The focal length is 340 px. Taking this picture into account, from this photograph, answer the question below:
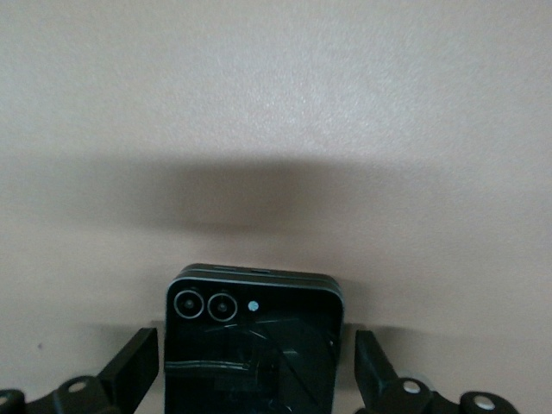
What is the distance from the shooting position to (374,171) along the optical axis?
13.4 centimetres

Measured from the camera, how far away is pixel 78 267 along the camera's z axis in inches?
5.70

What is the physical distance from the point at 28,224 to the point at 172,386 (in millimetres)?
92

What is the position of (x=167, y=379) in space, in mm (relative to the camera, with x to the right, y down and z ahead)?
(-45, 69, 136)

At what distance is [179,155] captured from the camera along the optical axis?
5.31 inches

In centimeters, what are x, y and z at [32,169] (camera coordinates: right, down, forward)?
(-10.2, -1.7, 13.7)

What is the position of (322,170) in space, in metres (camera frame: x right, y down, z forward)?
(0.017, -0.016, 0.134)

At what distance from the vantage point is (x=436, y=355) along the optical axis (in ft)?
0.483

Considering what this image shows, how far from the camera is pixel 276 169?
0.135 metres

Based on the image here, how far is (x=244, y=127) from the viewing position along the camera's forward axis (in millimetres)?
132

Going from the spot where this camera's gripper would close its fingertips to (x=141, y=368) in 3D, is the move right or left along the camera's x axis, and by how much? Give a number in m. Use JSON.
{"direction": "left", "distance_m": 0.045}

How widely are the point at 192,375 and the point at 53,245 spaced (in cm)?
8.1

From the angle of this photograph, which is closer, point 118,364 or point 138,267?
point 118,364

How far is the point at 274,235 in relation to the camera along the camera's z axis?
0.460ft

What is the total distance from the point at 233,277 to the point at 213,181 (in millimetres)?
39

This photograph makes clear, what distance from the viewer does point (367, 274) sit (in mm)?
142

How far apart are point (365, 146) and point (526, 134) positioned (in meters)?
0.063

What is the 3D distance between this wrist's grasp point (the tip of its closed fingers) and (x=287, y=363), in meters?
0.034

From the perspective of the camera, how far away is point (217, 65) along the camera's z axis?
0.128 meters

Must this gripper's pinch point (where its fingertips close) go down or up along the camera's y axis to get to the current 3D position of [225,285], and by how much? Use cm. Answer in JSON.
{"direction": "up", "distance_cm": 3.3}

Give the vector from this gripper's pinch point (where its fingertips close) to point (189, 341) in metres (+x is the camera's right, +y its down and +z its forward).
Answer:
(-0.025, -0.010, -0.032)

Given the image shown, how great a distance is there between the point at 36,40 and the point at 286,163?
0.107m
